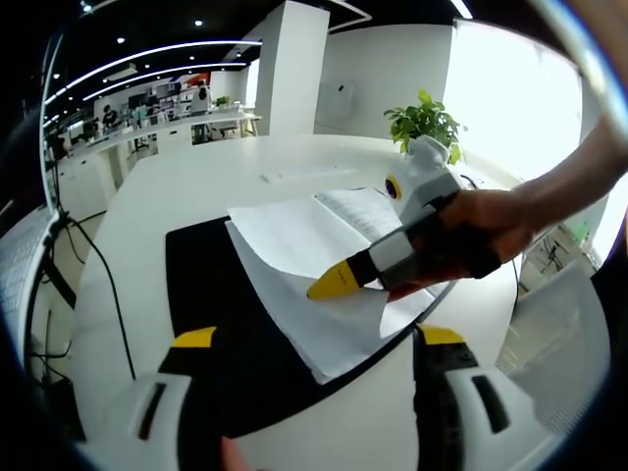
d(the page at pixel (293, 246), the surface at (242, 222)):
10.7 cm.
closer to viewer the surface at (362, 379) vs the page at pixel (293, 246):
The surface at (362, 379).
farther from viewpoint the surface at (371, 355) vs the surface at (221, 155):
The surface at (221, 155).
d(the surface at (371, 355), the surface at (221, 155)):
74.9 cm.
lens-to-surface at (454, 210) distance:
14.9 cm.
